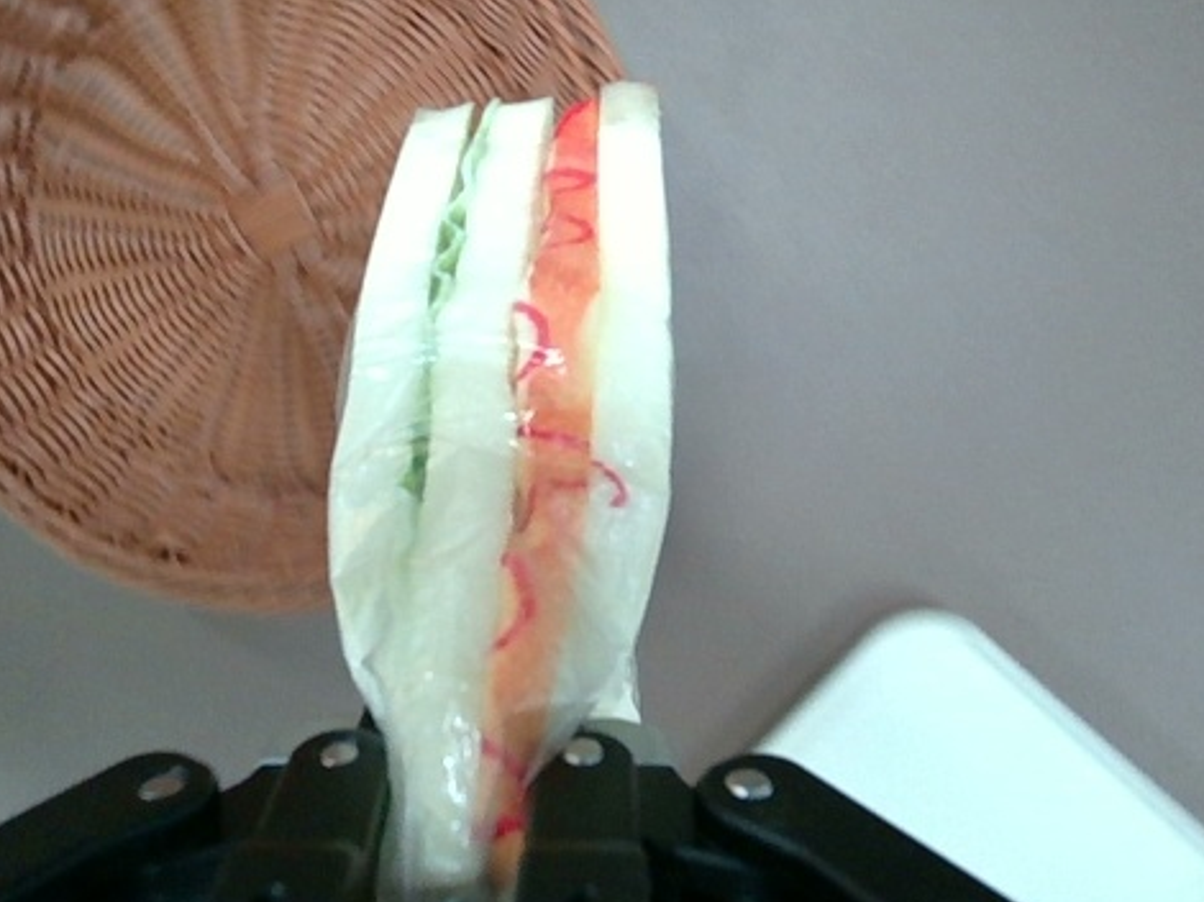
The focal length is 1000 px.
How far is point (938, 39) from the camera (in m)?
0.394
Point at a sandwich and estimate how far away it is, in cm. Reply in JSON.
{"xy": [508, 498], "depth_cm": 12.9}
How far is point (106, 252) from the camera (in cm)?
40.5
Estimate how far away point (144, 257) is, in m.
0.404
